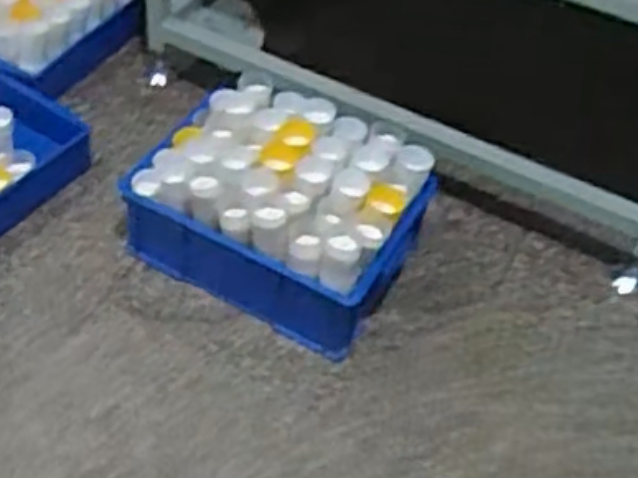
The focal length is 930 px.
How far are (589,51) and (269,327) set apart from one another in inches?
25.85

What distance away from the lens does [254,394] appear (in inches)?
57.85

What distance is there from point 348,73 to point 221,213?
18.30 inches

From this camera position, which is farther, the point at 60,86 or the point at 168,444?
the point at 60,86

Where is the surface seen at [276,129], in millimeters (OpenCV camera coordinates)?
(-72, -183, 1545)

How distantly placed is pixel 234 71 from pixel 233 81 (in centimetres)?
2.0

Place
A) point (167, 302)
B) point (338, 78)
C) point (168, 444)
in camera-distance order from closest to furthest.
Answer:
1. point (168, 444)
2. point (167, 302)
3. point (338, 78)

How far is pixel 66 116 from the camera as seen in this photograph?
1.695 m

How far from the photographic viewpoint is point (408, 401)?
1.512 metres

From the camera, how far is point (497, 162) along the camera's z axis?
1.652 metres

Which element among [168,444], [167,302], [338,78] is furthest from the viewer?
[338,78]

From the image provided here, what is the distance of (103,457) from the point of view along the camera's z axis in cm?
136.6

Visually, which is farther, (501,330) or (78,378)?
(501,330)

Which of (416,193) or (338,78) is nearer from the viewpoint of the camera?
(416,193)

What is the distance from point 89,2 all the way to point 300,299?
81.2 cm

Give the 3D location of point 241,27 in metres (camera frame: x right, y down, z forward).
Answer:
(-0.152, -0.416, 1.799)

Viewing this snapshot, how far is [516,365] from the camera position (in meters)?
1.567

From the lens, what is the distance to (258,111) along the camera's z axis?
1571 mm

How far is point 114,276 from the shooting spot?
1584 millimetres

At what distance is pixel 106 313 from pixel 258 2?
66.7 cm

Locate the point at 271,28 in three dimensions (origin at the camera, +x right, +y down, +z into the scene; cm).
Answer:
(-9.4, -41.1, 179.7)

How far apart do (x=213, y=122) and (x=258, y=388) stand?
0.458 m

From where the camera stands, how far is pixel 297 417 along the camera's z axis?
1.457 meters
